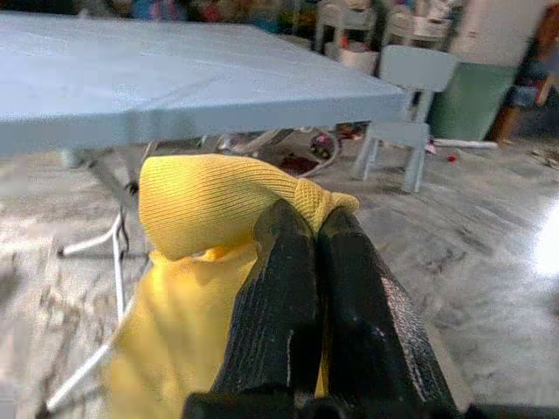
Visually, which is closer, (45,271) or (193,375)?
(193,375)

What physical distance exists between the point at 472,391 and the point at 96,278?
3.717 feet

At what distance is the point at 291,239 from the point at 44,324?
115.9cm

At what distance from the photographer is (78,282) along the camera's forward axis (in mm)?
1109

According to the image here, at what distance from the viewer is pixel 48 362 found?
89.4 cm

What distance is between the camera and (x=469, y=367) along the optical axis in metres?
0.989

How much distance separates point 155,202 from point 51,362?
3.382ft

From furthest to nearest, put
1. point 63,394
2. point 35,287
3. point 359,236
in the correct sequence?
point 35,287 → point 63,394 → point 359,236

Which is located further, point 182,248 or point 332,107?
point 332,107

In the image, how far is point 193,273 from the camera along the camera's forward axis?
121mm

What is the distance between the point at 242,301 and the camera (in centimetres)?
6.2

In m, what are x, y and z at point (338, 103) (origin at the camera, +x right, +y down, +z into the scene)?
(0.084, -0.145, 0.497)

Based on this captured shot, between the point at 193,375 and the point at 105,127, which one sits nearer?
the point at 193,375

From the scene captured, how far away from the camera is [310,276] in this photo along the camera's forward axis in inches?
2.52

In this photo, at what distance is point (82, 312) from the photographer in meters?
1.018

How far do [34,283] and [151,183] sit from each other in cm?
124.0

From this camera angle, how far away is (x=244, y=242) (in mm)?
109

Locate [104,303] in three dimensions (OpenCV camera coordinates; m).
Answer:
(-0.517, 0.287, 1.053)

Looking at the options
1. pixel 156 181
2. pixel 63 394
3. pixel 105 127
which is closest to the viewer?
pixel 156 181

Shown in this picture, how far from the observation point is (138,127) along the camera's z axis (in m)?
0.413

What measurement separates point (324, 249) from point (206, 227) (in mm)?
41

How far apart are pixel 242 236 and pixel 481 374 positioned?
1.134 m

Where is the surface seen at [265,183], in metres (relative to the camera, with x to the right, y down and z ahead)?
(-0.003, -0.006, 0.095)
